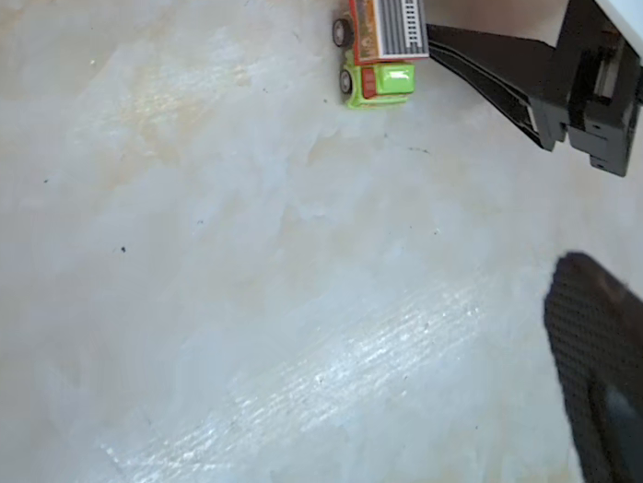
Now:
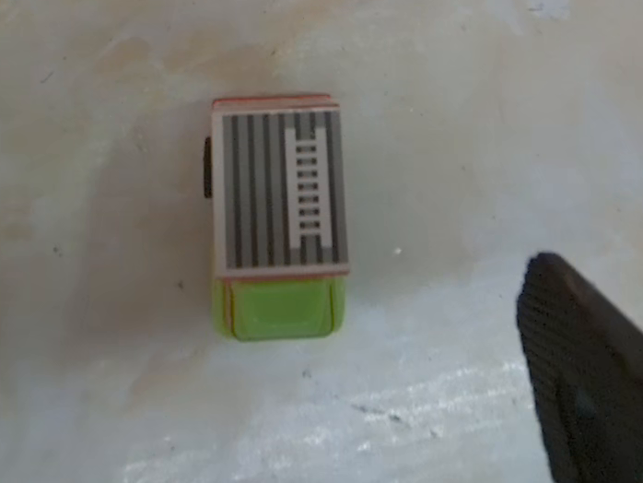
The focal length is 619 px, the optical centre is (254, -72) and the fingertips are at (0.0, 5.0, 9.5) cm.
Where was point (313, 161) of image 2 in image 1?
[412, 12]
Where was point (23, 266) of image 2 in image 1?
[250, 100]
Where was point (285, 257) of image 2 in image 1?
[405, 50]
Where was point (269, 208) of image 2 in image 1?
[397, 30]
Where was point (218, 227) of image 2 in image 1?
[378, 38]
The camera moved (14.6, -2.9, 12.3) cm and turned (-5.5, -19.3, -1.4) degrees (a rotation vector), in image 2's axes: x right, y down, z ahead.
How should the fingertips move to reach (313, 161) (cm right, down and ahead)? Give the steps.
Match in image 1: (412, 12)
Lens distortion: small
Corrected for the turn = (412, 12) rotated by (5.5, 19.3, 1.4) degrees = (661, -33)
Disparity in x = 661 - 313 = 348 px
Pixels from centre = 661 - 254 = 407 px
Depth = (focal length * move right - pixels from centre * move ahead) / disparity = (619 * 14.6 - 407 * 12.3) / 348 = (9037.4 - 5006.1) / 348 = 4031.3 / 348 = 11.6 cm
Right of the camera ≈ 1.1 cm
Down from the camera ≈ 4.1 cm
From the fingertips = (right, down, depth) - fingertips = (1.1, 4.1, 11.6) - (0.0, 5.0, 9.5) = (1.1, -0.9, 2.1) cm
Would closing now pinch that exact spot? no
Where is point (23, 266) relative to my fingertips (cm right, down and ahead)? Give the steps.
Match in image 1: (250, 100)
Lens distortion: small
Corrected for the turn = (250, 100) rotated by (5.5, 19.3, 1.4) degrees = (460, 47)
Disparity in x = 460 - 23 = 437 px
Pixels from centre = 460 - 254 = 206 px
Depth = (focal length * move right - pixels from centre * move ahead) / disparity = (619 * 14.6 - 206 * 12.3) / 437 = (9037.4 - 2533.8) / 437 = 6503.6 / 437 = 14.9 cm
Right of the camera ≈ -5.5 cm
Down from the camera ≈ 7.6 cm
From the fingertips = (right, down, depth) - fingertips = (-5.5, 7.6, 14.9) - (0.0, 5.0, 9.5) = (-5.5, 2.6, 5.4) cm
Would closing now pinch that exact spot? no
